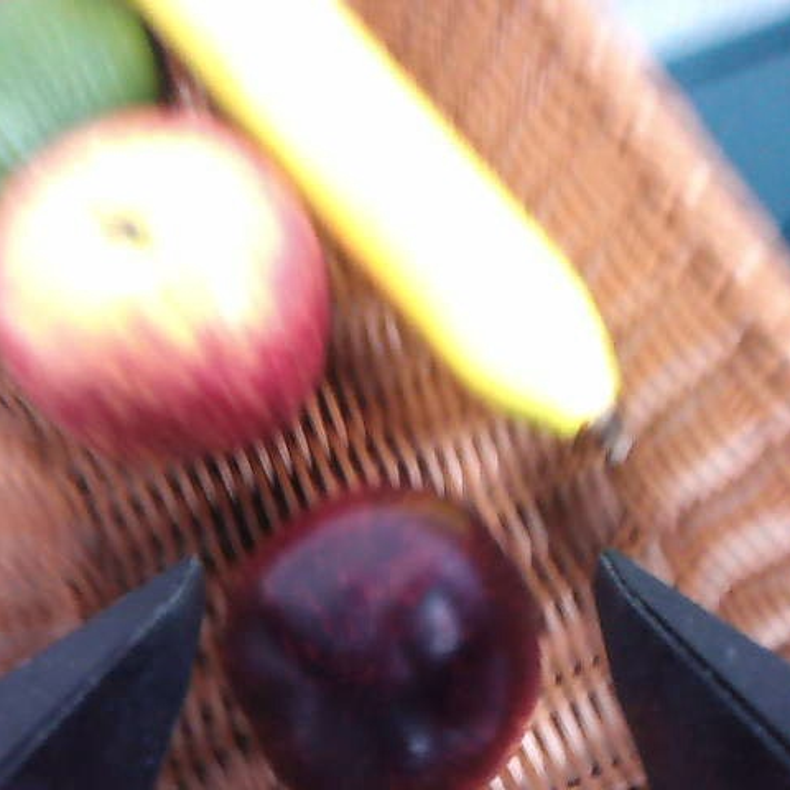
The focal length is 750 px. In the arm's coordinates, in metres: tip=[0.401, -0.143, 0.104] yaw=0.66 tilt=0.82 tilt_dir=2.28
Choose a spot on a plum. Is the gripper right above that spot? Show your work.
Plum: at (387, 641)
Going straight down, the gripper lands at: (410, 583)
Error right in the picture ≈ -0.004 m
Error up in the picture ≈ -0.010 m
Picture right, in the arm's axes = (cos(yaw), sin(yaw)) = (cos(0.66), sin(0.66)) = (0.790, 0.613)
Picture up, in the arm's axes = (-sin(yaw), cos(yaw)) = (-0.613, 0.790)
Move = error right × picture right + error up × picture up = -0.004 × (0.790, 0.613) + (-0.010) × (-0.613, 0.790) = (0.003, -0.010) m
New position = tip + move = (0.401, -0.143) + (0.003, -0.010) = (0.404, -0.153) m
Length of the move = √(0.003² + (-0.010)²) = 0.010 m
Lined up (within 0.02 m)? 0.010 < 0.02, so yes
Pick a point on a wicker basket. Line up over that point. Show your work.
Wicker basket: at (718, 492)
Going straight down, the gripper lands at: (410, 583)
Error right in the picture ≈ 0.068 m
Error up in the picture ≈ 0.027 m
Picture right, in the arm's axes = (cos(yaw), sin(yaw)) = (cos(0.66), sin(0.66)) = (0.790, 0.613)
Picture up, in the arm's axes = (-sin(yaw), cos(yaw)) = (-0.613, 0.790)
Move = error right × picture right + error up × picture up = 0.068 × (0.790, 0.613) + 0.027 × (-0.613, 0.790) = (0.037, 0.063) m
New position = tip + move = (0.401, -0.143) + (0.037, 0.063) = (0.438, -0.080) m
Length of the move = √(0.037² + 0.063²) = 0.073 m
Lined up to begin with (within 0.02 m)? 0.073 ≥ 0.02, so no
